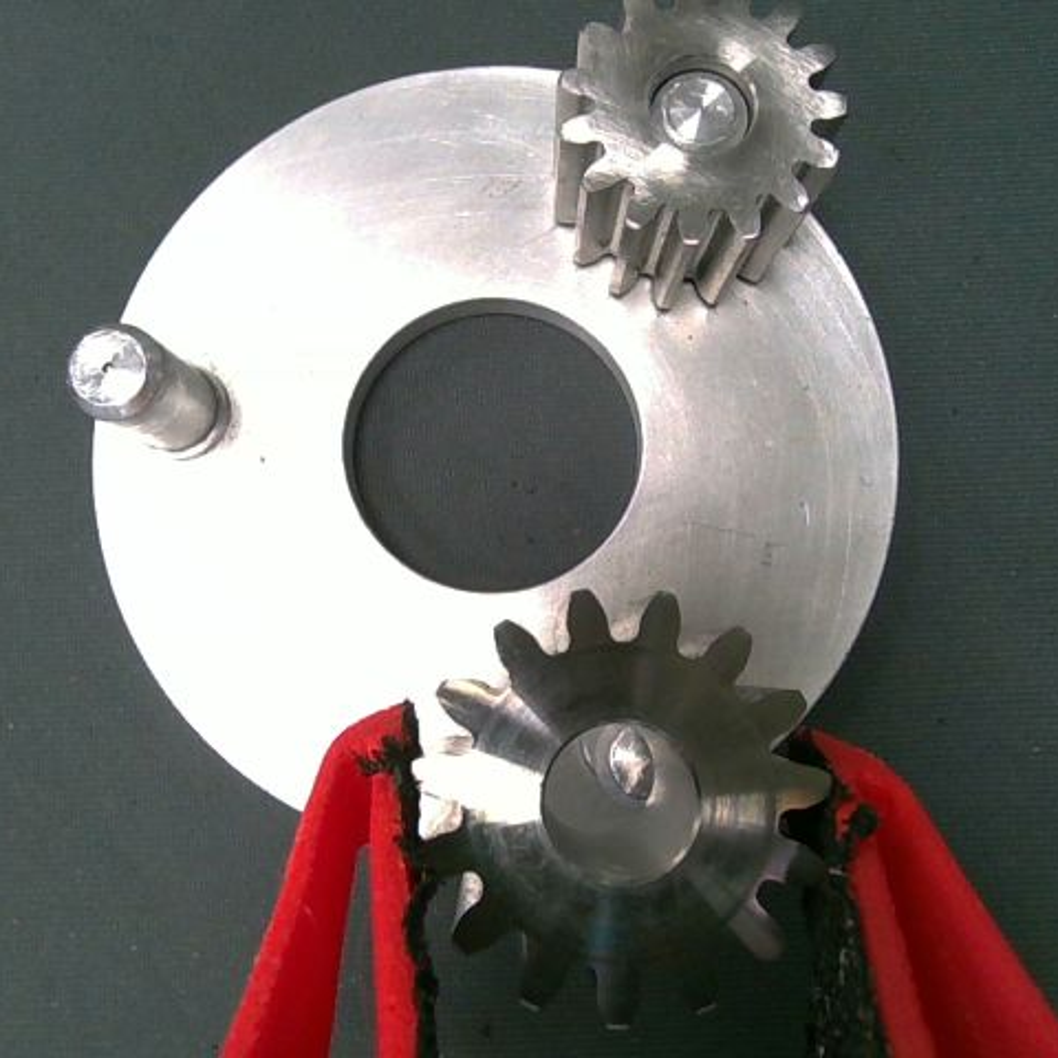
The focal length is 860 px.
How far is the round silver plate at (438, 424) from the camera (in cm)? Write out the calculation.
True size: about 12.9 cm
Opposite edges: (95, 497), (873, 334)
Apparent size = sqrt((873 - 95)^2 + (497 - 334)^2) = 795 px
Depth = focal length * true size / apparent size = 860 * 12.9 / 795 = 14.0 cm
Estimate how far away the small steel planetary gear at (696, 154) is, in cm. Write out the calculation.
True size: about 3.8 cm
Opposite edges: (558, 154), (836, 154)
Apparent size = 836 - 558 = 278 px
Depth = focal length * true size / apparent size = 860 * 3.8 / 278 = 11.8 cm
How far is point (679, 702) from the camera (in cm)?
8.3
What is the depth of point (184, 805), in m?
0.141
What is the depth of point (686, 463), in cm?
13.8
